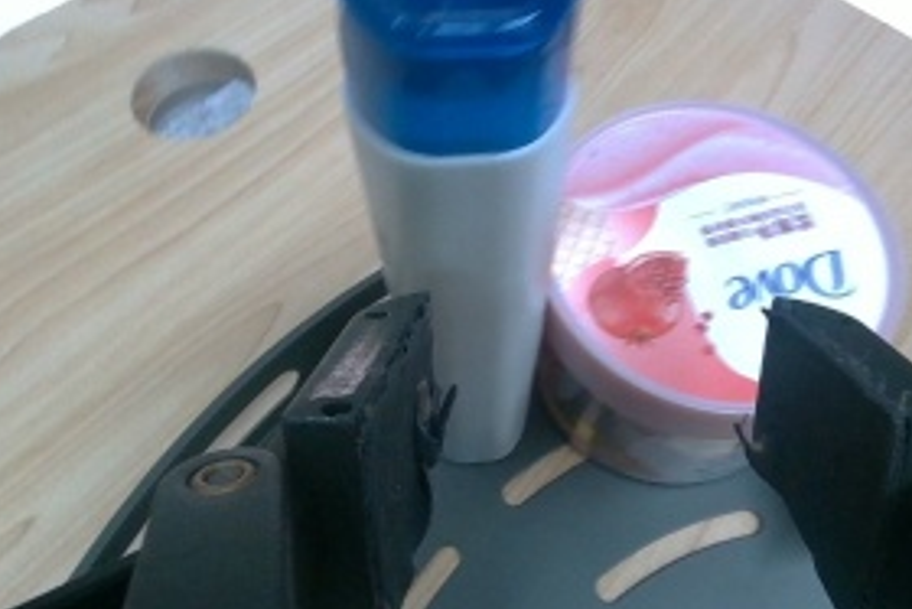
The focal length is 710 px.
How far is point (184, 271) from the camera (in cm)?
25.4
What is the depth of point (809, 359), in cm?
9.1
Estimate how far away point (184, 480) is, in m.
0.067
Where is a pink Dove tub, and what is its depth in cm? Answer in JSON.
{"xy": [724, 219], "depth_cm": 18.6}
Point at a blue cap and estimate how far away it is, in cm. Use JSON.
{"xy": [460, 4], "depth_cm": 8.1}
